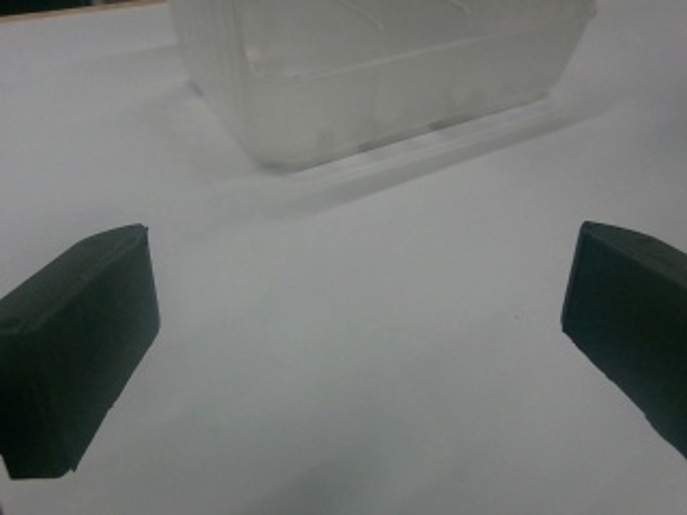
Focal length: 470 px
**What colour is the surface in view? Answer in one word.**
White

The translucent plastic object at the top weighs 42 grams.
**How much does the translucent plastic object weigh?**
42 grams

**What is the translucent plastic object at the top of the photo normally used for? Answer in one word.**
Storage

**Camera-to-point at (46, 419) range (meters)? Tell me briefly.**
0.059 m.

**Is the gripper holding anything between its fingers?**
No, nothing

